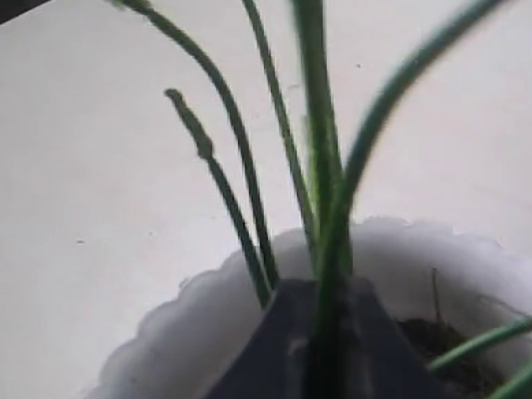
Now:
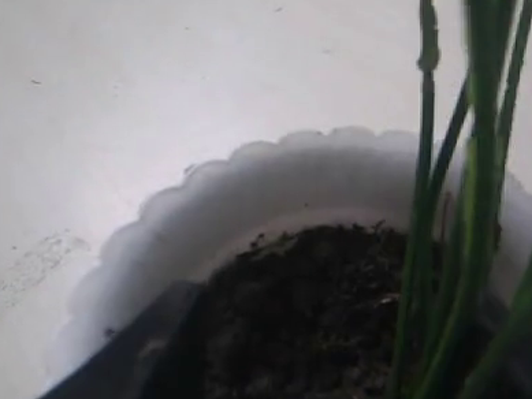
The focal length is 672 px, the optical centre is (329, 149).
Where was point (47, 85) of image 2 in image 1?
[87, 243]
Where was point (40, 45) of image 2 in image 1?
[82, 209]
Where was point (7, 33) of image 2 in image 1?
[54, 203]
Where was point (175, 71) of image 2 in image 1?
[202, 211]
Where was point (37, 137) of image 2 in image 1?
[78, 292]
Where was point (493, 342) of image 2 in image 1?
on the gripper
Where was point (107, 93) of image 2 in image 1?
[140, 241]
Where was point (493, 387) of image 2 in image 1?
on the gripper
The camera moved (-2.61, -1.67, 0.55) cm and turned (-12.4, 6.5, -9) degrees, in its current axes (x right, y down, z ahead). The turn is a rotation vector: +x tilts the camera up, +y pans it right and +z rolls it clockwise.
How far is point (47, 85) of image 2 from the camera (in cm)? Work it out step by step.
Match in image 1: (87, 243)
Lens distortion: small
With the camera's turn undone = (87, 243) rotated by (12.4, -6.5, 9) degrees = (-4, 51)
Parallax in x = -4 − 47 = -51 px
Pixels from centre = -4 − 329 = -333 px
Depth = (focal length × move right − pixels from centre × move ahead) ÷ parallax = (672 × (-2.61) − (-333) × 0.55) ÷ (-51) = (-1753.92 − (-183.15)) ÷ (-51) = -1570.77 ÷ (-51) = 30.8 cm
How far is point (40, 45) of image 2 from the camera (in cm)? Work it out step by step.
Match in image 1: (82, 209)
Lens distortion: small
With the camera's turn undone = (82, 209) rotated by (12.4, -6.5, 9) degrees = (-7, 14)
Parallax in x = -7 − 40 = -47 px
Pixels from centre = -7 − 329 = -336 px
Depth = (focal length × move right − pixels from centre × move ahead) ÷ parallax = (672 × (-2.61) − (-336) × 0.55) ÷ (-47) = (-1753.92 − (-184.8)) ÷ (-47) = -1569.12 ÷ (-47) = 33.4 cm
